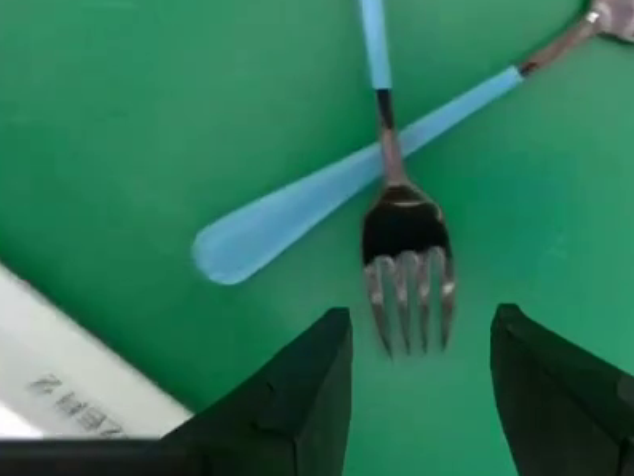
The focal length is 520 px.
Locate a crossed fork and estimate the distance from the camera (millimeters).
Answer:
(403, 259), 131 millimeters

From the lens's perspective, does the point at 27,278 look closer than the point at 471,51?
No

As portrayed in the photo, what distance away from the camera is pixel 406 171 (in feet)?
0.439

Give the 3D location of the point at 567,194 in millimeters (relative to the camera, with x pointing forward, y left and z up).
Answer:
(132, -67, 12)

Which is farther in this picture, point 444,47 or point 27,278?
point 27,278

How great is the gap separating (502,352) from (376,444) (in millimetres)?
83

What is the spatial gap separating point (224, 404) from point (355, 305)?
8.4cm

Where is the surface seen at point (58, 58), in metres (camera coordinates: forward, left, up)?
(0.136, 0.065, 0.045)

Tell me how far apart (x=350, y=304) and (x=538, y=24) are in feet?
0.288

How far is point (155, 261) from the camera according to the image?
0.149 meters

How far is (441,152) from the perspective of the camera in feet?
0.435

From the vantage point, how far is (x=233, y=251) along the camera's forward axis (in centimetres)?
14.4

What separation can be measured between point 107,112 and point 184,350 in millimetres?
69

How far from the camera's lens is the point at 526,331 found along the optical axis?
89mm

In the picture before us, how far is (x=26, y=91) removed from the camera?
0.139 meters

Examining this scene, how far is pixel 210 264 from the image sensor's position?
0.479 feet

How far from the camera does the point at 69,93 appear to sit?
0.138 meters
